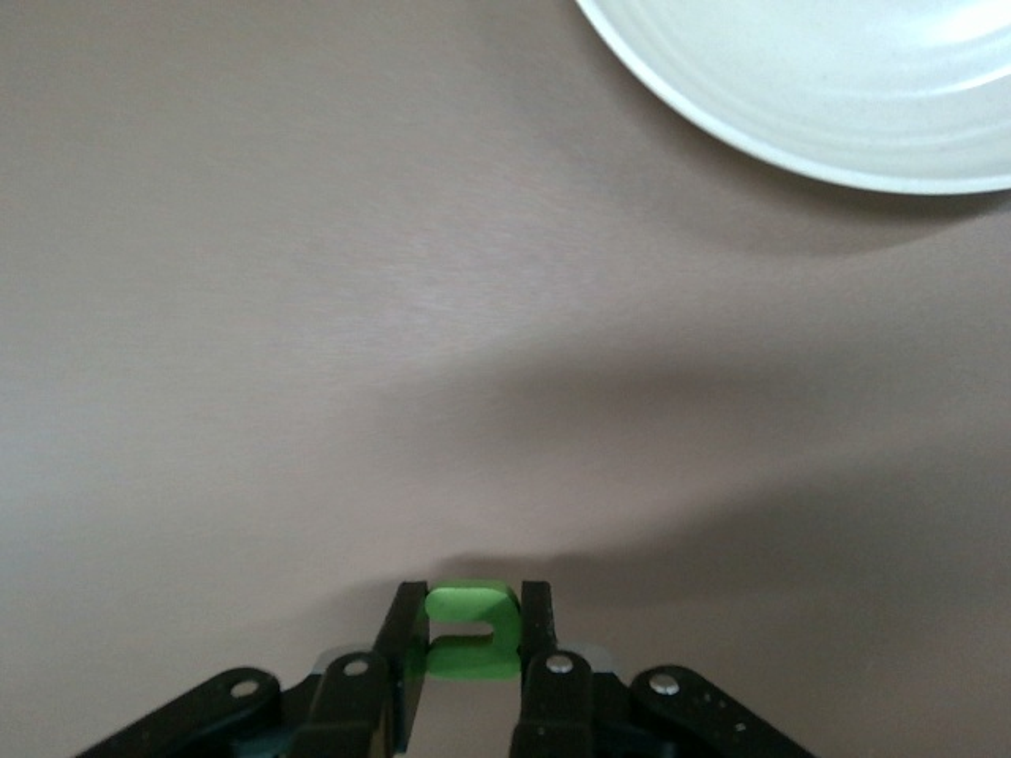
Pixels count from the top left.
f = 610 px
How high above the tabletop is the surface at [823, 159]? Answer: 18mm.
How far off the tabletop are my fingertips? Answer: 19mm.
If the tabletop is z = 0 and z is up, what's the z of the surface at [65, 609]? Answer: 0mm.
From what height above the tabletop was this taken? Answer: 176mm.
